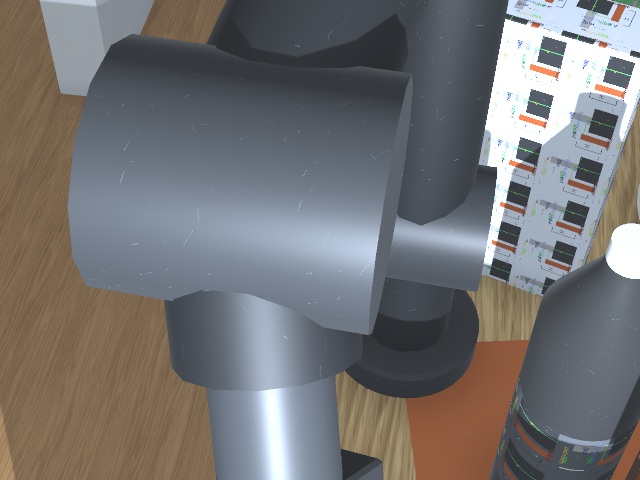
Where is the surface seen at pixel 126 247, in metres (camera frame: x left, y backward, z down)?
(0.069, -0.363, 0.003)

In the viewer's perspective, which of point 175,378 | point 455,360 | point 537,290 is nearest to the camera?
point 455,360

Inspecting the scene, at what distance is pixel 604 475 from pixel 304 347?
446 millimetres

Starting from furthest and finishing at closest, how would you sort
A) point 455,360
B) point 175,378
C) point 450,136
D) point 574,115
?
1. point 175,378
2. point 455,360
3. point 574,115
4. point 450,136

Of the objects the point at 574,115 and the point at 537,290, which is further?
the point at 537,290

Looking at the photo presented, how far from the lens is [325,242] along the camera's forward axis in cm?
34.6

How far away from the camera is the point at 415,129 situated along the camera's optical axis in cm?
70.8

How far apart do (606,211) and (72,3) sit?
52.04 inches

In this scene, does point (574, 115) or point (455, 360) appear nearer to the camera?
point (574, 115)

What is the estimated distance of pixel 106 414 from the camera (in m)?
1.691

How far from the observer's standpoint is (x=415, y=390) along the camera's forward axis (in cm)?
88.5

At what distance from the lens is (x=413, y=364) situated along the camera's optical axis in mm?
880

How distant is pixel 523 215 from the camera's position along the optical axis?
0.911 meters

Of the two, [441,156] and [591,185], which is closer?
[441,156]

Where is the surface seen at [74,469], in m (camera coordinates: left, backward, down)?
(0.390, -1.624, 0.364)

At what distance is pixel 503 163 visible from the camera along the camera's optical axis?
87.9 centimetres

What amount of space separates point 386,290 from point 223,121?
49.9 centimetres

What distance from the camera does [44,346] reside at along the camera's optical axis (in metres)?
1.778

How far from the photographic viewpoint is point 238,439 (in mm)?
397

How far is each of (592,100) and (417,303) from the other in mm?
212

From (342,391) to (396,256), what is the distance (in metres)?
0.176

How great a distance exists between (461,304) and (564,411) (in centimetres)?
25.1

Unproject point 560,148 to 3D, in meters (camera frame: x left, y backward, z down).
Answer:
(-0.197, -0.840, -0.075)
